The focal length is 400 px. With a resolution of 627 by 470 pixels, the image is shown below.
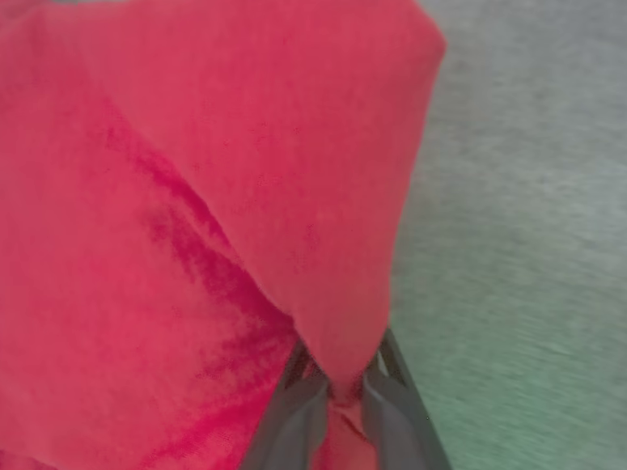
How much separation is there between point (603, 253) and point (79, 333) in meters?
0.167

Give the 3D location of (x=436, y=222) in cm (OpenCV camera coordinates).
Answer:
(3.8, -0.4, 12.2)

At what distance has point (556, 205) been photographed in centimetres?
11.5

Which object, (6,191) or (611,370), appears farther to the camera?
(6,191)

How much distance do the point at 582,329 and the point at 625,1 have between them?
0.101 metres

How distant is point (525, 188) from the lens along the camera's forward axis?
11.7 cm

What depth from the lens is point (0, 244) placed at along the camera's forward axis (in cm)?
14.7

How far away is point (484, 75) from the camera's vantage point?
12.3 cm

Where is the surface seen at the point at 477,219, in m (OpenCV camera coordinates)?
(0.050, -0.005, 0.119)

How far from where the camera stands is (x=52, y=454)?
0.461ft

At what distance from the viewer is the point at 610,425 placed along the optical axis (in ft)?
0.350

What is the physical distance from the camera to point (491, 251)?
0.118 metres

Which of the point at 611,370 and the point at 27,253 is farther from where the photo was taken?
the point at 27,253

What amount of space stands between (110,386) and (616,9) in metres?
0.199

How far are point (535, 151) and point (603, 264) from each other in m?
0.039

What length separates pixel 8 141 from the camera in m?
0.141

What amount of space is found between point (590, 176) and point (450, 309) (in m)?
0.057

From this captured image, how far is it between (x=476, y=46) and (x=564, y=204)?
56 mm

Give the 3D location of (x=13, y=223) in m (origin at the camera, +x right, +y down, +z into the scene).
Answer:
(-0.106, -0.004, 0.145)

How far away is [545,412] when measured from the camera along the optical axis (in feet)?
0.365
